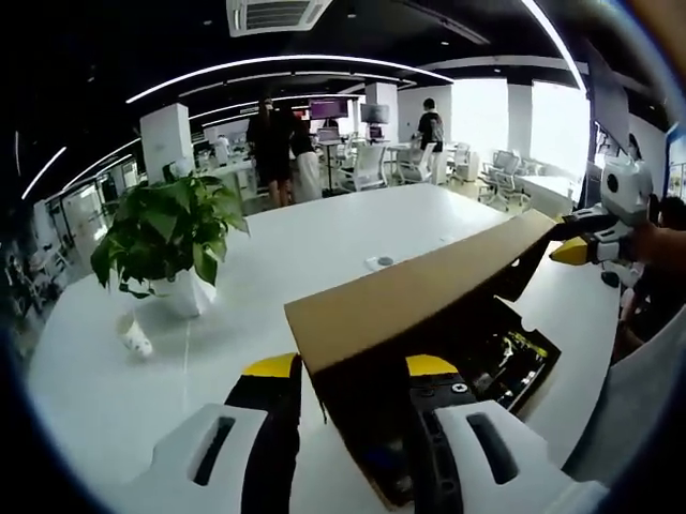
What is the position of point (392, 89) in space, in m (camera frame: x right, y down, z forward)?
(1.264, -5.020, 5.448)

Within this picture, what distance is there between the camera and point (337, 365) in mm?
84

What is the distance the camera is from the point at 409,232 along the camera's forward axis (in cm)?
70.3

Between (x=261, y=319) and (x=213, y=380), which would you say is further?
(x=261, y=319)

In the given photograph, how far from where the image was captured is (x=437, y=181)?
3.711 m

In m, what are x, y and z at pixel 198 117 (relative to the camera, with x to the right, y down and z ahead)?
(-4.380, -3.963, 4.501)

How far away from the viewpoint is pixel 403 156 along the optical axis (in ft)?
12.477

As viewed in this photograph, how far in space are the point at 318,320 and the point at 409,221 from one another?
0.734 metres

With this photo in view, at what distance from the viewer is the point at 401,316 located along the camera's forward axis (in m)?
0.103

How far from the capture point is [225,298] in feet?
1.540

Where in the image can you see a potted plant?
(172,242)

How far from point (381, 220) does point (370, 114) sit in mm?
3521

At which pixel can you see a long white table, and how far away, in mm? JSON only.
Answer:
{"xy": [322, 246], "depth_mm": 653}

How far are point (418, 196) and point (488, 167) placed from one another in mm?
3581

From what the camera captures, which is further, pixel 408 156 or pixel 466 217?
pixel 408 156

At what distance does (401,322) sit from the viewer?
0.100 metres

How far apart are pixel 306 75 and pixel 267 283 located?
19.744ft

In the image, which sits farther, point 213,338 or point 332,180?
point 332,180

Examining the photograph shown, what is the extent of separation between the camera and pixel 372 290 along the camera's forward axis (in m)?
0.117

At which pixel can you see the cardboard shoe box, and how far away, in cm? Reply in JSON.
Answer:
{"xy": [413, 292], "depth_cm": 11.5}
